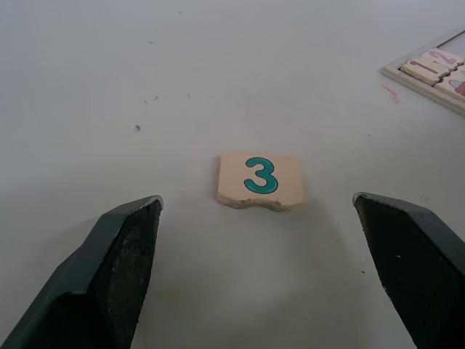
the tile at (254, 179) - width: 3.6 centimetres
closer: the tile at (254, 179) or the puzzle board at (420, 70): The tile
